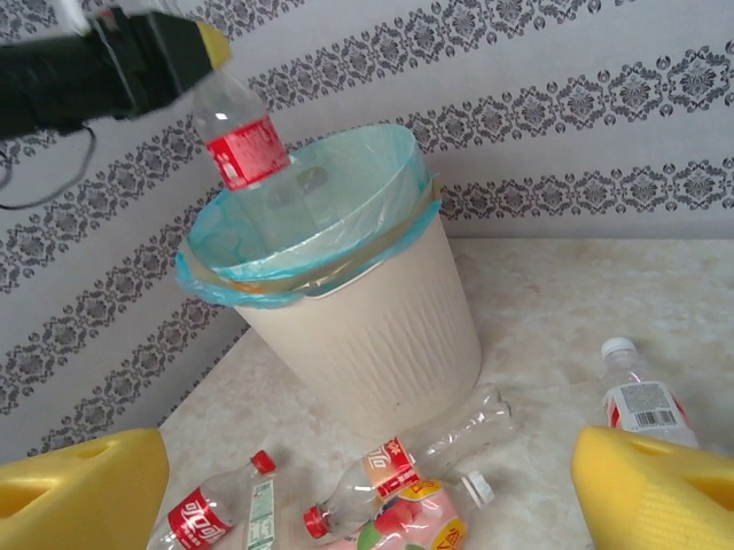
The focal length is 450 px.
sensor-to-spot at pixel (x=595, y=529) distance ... 86 mm
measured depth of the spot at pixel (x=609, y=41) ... 504 mm
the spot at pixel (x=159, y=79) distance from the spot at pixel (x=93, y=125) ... 506 mm
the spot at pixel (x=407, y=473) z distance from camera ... 445 mm
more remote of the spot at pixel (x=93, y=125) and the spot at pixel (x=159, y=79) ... the spot at pixel (x=93, y=125)
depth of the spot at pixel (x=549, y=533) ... 399 mm
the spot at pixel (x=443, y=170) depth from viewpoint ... 743 mm
